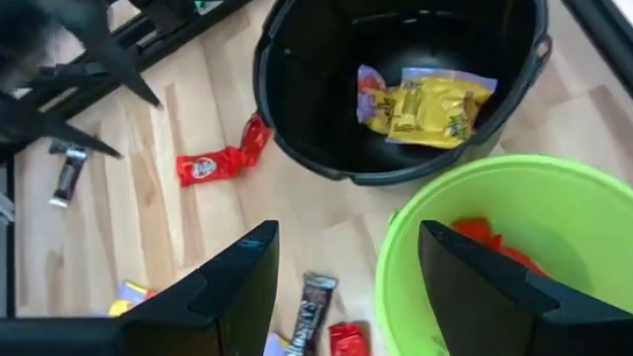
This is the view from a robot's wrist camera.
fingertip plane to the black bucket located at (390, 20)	0.253 meters.
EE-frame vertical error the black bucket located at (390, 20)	Up: 0.068 meters.
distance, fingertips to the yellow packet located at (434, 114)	0.226 meters.
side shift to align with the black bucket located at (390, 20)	Right: 0.046 meters.
